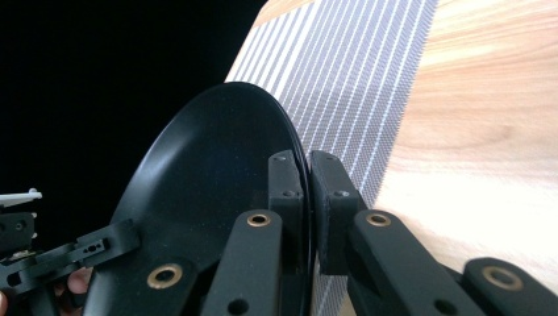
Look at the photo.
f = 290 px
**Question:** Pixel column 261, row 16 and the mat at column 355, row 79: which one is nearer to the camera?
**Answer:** The mat at column 355, row 79.

